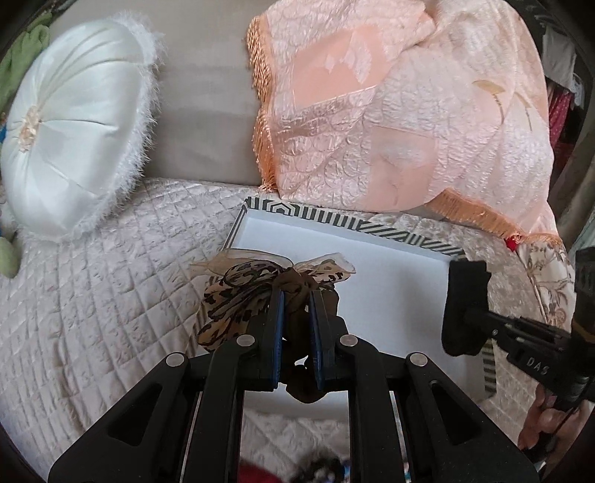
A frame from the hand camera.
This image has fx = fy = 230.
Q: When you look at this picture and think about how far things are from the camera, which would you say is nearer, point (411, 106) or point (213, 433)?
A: point (213, 433)
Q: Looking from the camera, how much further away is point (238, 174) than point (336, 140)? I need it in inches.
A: 3.5
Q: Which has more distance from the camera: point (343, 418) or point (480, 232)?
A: point (480, 232)
